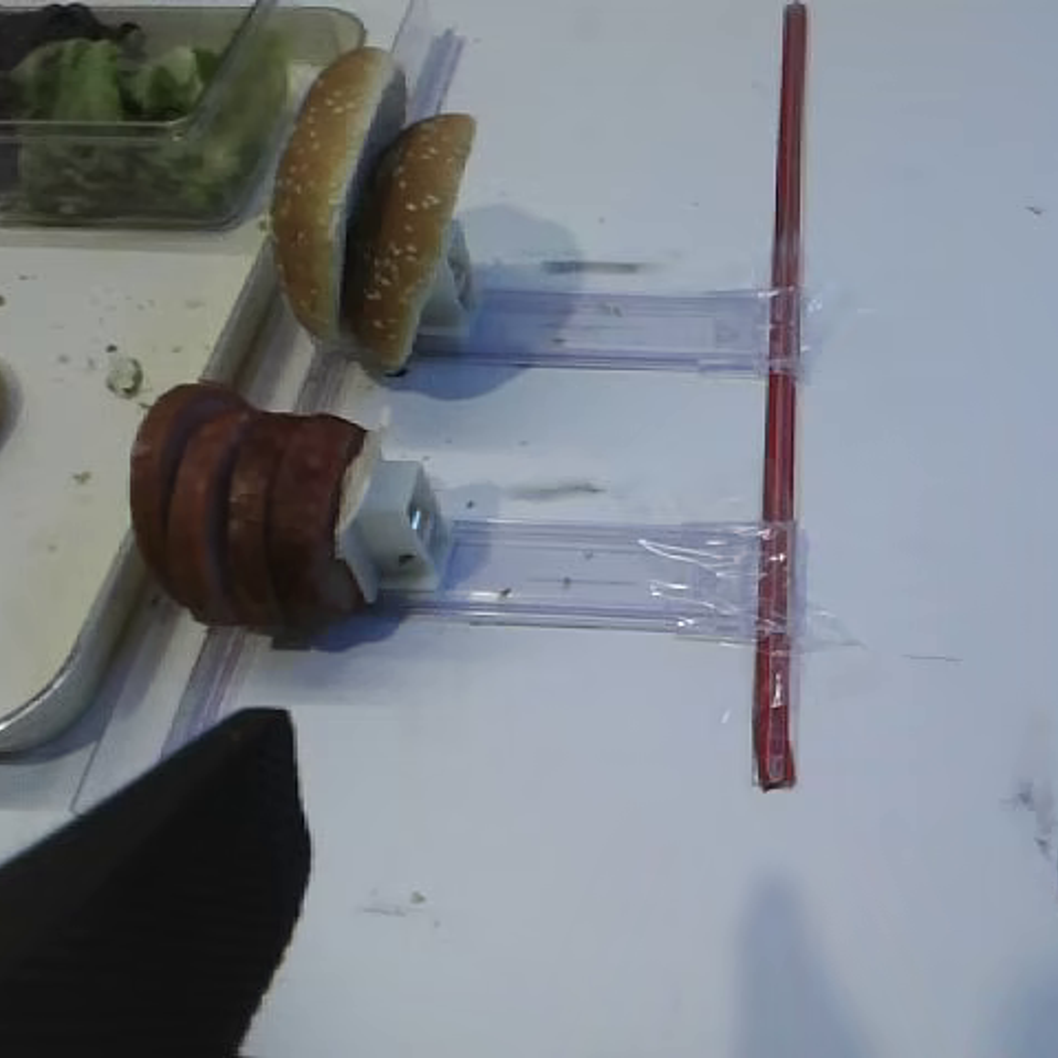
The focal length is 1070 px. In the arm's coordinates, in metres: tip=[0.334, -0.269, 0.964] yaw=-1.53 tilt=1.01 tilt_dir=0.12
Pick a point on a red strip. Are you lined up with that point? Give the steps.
Red strip: pixel (781, 417)
Spot straight below the gripper: (763, 1052)
Offset right in the image ≈ 0.014 m
Offset up in the image ≈ 0.198 m
Image right, in the arm's axes = (cos(yaw), sin(yaw)) = (cos(-1.53), sin(-1.53)) = (0.041, -0.999)
Image up, in the arm's axes = (-sin(yaw), cos(yaw)) = (0.999, 0.041)
Move = offset right × image right + offset up × image up = 0.014 × (0.041, -0.999) + 0.198 × (0.999, 0.041) = (0.198, -0.006) m
Goal = tip + move = (0.334, -0.269) + (0.198, -0.006) = (0.532, -0.275) m
Length of the move = √(0.198² + (-0.006)²) = 0.198 m
Lined up (within 0.02 m)? 0.198 ≥ 0.02, so no
